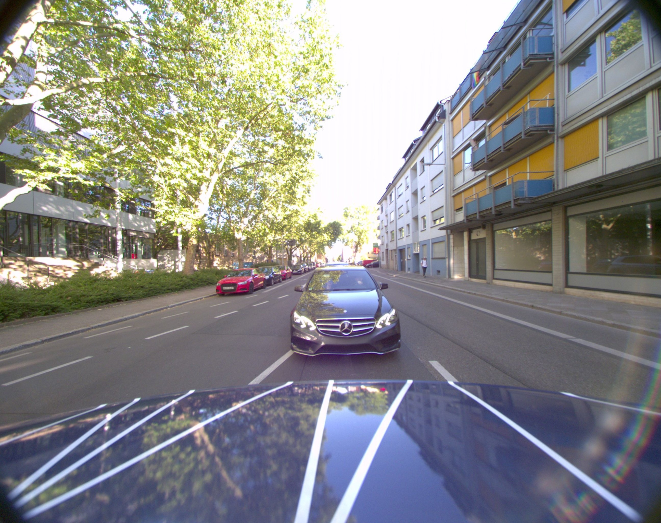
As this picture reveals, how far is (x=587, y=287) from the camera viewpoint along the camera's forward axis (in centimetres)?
811

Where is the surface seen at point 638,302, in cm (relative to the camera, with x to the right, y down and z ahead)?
(887, 110, 672)

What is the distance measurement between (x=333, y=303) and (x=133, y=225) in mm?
30024

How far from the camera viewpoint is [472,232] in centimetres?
1480

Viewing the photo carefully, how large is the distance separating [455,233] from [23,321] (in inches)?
819

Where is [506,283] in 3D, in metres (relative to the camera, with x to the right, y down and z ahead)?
(8.96, 1.00, 11.93)

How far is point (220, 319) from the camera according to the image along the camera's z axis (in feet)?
24.2

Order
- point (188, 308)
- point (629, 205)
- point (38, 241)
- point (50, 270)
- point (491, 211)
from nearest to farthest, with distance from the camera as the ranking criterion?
point (629, 205)
point (188, 308)
point (491, 211)
point (50, 270)
point (38, 241)

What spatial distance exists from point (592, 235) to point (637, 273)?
3220 millimetres

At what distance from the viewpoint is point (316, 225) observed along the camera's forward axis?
120 feet

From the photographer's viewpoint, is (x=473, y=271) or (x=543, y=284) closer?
(x=543, y=284)

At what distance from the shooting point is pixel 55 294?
8.19m

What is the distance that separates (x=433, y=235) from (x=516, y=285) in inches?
380

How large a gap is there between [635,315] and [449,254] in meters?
11.6

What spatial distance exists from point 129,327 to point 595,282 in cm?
1506

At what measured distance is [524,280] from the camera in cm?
1076

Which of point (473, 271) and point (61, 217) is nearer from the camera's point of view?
point (473, 271)

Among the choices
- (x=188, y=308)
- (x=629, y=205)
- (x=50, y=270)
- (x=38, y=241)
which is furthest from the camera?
(x=38, y=241)

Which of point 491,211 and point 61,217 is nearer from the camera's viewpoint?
point 491,211

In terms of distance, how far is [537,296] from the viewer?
30.7ft

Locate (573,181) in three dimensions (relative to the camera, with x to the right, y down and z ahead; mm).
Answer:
(8827, -2988, 8477)

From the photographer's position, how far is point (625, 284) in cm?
706

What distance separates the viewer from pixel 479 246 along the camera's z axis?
554 inches
